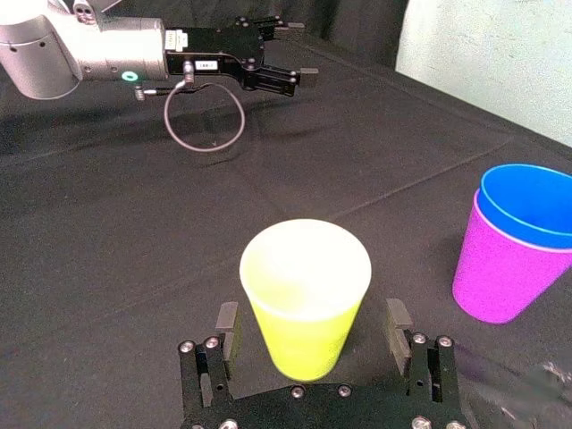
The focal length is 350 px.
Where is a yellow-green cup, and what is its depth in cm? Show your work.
Location: (305, 268)
Endpoints: (270, 353), (325, 222)
Apparent size = √((325 - 270)² + (353 - 222)²) = 142 px
Real size ≈ 8.0 cm
Distance from the camera = focal length · real size / apparent size = 350 · 8.0 / 142 = 19.7 cm
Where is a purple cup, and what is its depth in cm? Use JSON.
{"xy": [503, 273], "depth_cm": 19.9}
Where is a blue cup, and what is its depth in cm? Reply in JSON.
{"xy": [525, 200], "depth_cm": 22.5}
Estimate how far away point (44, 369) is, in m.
0.218
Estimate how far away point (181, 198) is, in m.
0.345
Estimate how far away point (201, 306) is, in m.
0.252
